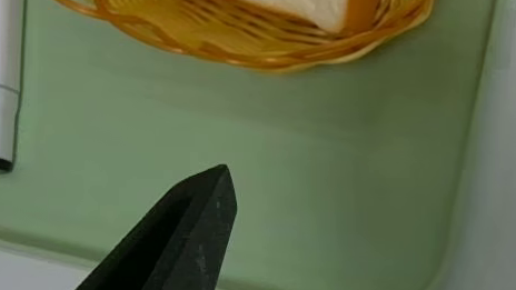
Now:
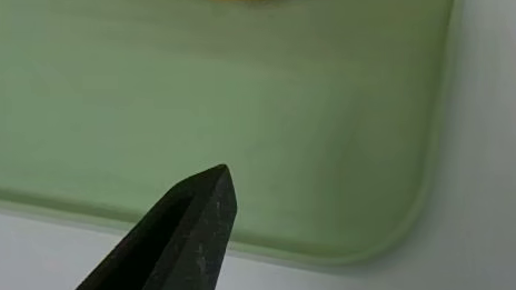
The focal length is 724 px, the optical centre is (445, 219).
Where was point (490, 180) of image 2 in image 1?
[510, 249]
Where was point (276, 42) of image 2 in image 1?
[309, 109]
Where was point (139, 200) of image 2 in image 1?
hidden
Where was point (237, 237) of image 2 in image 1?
out of view
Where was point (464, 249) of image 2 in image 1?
out of view
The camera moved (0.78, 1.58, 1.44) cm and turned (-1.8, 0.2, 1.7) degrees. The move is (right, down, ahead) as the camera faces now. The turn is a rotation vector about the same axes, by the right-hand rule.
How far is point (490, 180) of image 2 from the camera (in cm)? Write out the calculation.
In image 1: (510, 249)
Lens distortion: small
Corrected for the turn = (510, 249) rotated by (1.8, -0.2, -1.7) degrees = (508, 224)
Parallax in y = 224 - 180 = 44 px
Pixels from centre = 224 - 219 = 5 px
Depth = (focal length · move down - pixels from centre · move ahead) / parallax = (724 · 1.58 - 5 · 1.44) / 44 = (1143.92 - 7.2) / 44 = 1136.72 / 44 = 25.8 cm
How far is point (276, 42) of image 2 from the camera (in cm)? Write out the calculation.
In image 1: (309, 109)
Lens distortion: small
Corrected for the turn = (309, 109) rotated by (1.8, -0.2, -1.7) degrees = (302, 90)
Parallax in y = 90 - 42 = 48 px
Pixels from centre = 90 - 219 = -129 px
Depth = (focal length · move down - pixels from centre · move ahead) / parallax = (724 · 1.58 - (-129) · 1.44) / 48 = (1143.92 - (-185.76)) / 48 = 1329.68 / 48 = 27.7 cm
